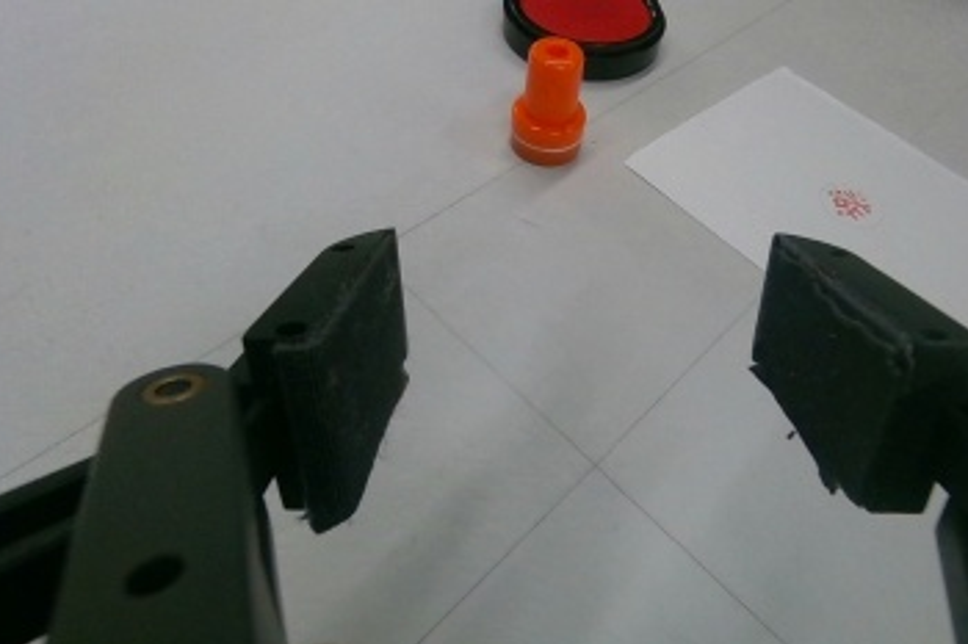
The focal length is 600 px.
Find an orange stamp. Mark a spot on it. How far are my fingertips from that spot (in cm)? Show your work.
Where the fingertips would meet: at (568, 305), depth ≈ 10.8 cm
Orange stamp: at (551, 103), depth ≈ 19.5 cm
Ahead = object depth − fingertip depth = 19.5 − 10.8 = 8.7 cm
Right of the fingertips ≈ -0.2 cm
Down from the fingertips ≈ -7.0 cm
Total distance = √(ahead² + right² + down²) = √(8.7² + (-0.2)² + (-7.0)²) = 11.2 cm
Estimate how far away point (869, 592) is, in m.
0.143
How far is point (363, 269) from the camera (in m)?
0.093
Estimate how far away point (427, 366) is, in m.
0.162
